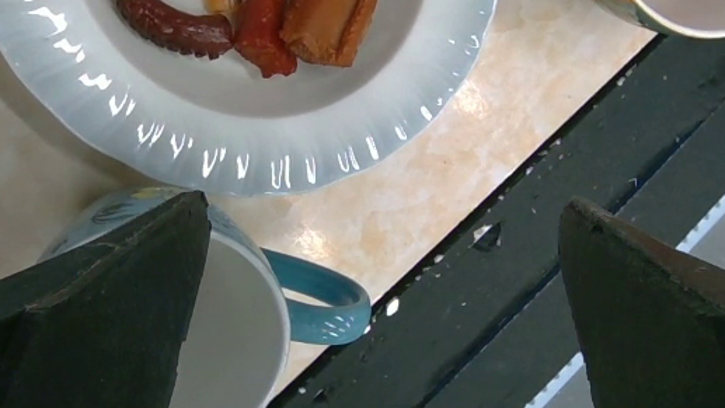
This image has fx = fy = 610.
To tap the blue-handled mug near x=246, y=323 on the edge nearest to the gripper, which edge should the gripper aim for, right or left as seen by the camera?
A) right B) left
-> A) right
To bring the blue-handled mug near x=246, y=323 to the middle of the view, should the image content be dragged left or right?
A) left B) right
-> B) right
